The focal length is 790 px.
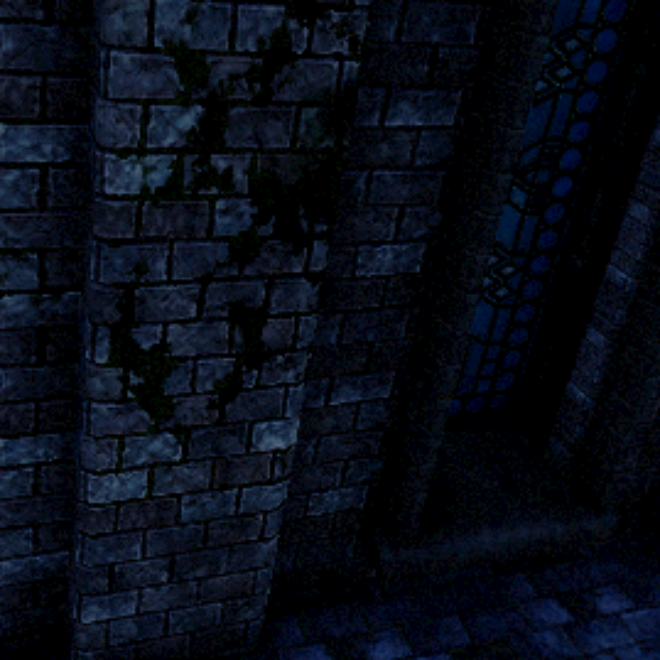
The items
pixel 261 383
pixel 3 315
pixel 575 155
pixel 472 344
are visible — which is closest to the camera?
pixel 3 315

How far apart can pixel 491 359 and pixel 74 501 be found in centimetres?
266

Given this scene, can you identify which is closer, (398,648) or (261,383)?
(261,383)

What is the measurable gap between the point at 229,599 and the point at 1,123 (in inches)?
105

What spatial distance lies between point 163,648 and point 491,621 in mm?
1914

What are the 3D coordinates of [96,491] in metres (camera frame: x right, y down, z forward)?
(-1.04, 0.68, 3.52)

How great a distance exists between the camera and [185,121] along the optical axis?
107 inches

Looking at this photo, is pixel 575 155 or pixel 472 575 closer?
pixel 575 155

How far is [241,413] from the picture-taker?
3594 millimetres

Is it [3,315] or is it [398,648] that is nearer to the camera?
[3,315]

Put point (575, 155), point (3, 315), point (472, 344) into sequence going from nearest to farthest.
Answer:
point (3, 315)
point (575, 155)
point (472, 344)

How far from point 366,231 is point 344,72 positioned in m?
0.96

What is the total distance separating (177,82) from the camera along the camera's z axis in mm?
2612

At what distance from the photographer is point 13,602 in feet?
13.5

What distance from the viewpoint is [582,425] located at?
16.4 ft

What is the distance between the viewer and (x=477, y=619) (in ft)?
16.5

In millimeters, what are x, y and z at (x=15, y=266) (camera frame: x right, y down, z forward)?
(-1287, -264, 3070)

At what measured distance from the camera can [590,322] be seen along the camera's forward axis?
189 inches

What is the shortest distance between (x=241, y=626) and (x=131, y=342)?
1938mm

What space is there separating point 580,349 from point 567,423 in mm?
469

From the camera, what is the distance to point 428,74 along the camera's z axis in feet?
10.9

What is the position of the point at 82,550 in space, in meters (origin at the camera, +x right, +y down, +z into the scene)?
(-1.15, 0.97, 3.71)

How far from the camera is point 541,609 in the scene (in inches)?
205
